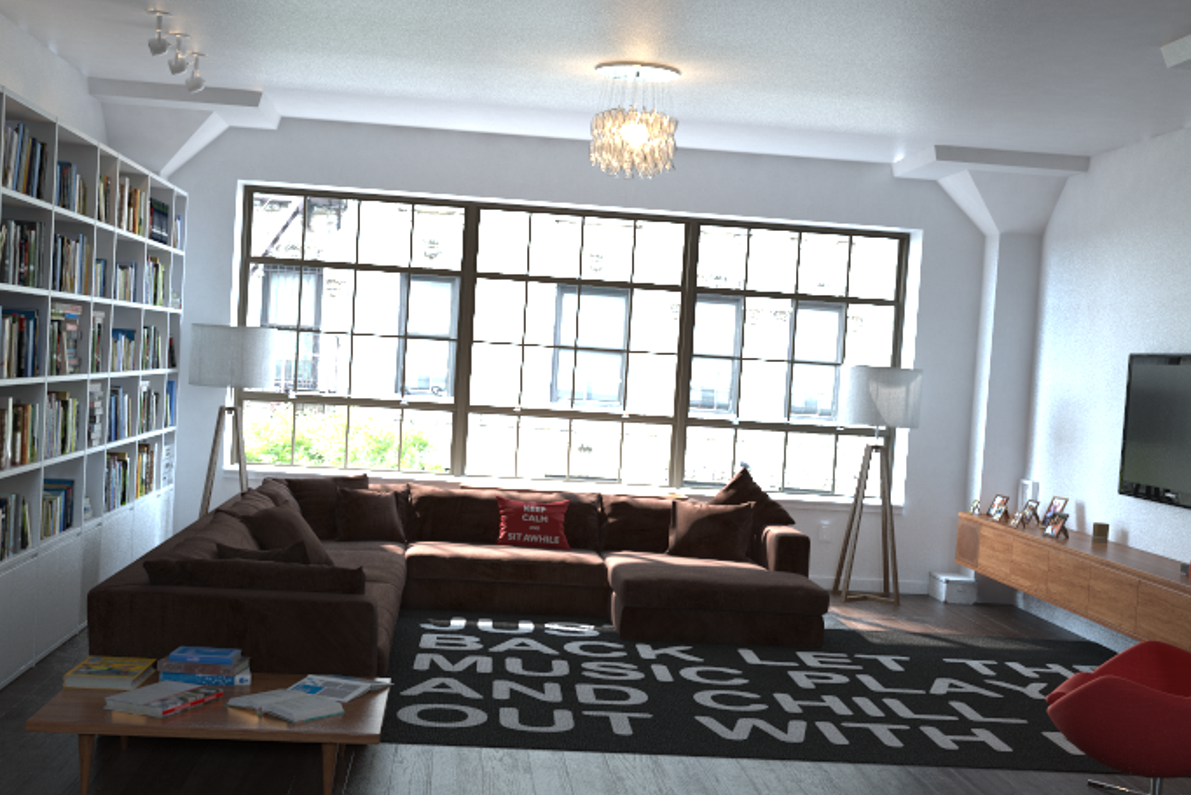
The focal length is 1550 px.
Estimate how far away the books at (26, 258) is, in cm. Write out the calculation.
Edge pixels: (28, 222), (28, 286)
Real span ~ 27.4 cm
Span in pixels = 286 - 222 = 64 px
Depth = focal length * real span / span in pixels = 1550 * 27.4 / 64 = 663.6 cm
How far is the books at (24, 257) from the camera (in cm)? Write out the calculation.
Edge pixels: (22, 220), (22, 285)
Real span ~ 28.0 cm
Span in pixels = 285 - 220 = 65 px
Depth = focal length * real span / span in pixels = 1550 * 28.0 / 65 = 667.7 cm
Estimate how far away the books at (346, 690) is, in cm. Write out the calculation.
Edge pixels: (296, 682), (387, 687)
Real span ~ 33.0 cm
Span in pixels = sqrt((387 - 296)**2 + (687 - 682)**2) = 91 px
Depth = focal length * real span / span in pixels = 1550 * 33.0 / 91 = 562.1 cm
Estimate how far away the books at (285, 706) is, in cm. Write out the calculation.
Edge pixels: (227, 704), (343, 710)
Real span ~ 39.4 cm
Span in pixels = sqrt((343 - 227)**2 + (710 - 704)**2) = 116 px
Depth = focal length * real span / span in pixels = 1550 * 39.4 / 116 = 526.5 cm
